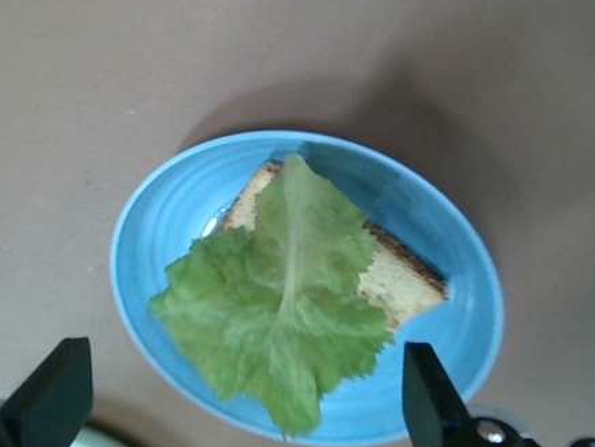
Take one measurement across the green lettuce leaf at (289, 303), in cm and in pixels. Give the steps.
Actual size ≈ 10.1 cm
Opposite edges: (221, 230), (357, 375)
Size in pixels = sqrt((357 - 221)^2 + (375 - 230)^2) = 199 px
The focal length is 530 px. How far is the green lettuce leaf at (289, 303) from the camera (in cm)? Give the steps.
Distance = focal length * actual size / size in pixels = 530 * 10.1 / 199 = 26.9 cm
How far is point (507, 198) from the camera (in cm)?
24.6
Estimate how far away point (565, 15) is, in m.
0.21
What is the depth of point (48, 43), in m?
0.26
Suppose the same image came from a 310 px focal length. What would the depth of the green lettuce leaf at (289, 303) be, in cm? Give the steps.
Distance = focal length * actual size / size in pixels = 310 * 10.1 / 199 = 15.7 cm
